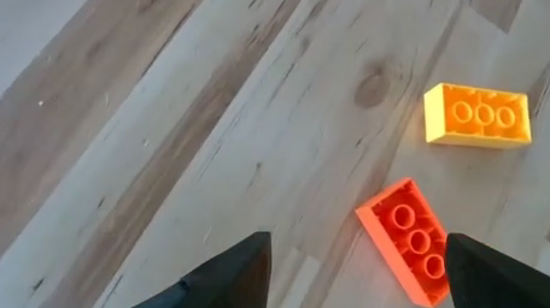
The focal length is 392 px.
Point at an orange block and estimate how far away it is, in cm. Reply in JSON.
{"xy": [478, 115], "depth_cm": 24.3}
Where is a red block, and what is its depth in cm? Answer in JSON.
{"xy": [414, 241], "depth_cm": 21.8}
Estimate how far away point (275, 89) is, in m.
0.223
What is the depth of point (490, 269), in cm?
8.2
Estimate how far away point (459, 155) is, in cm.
25.5
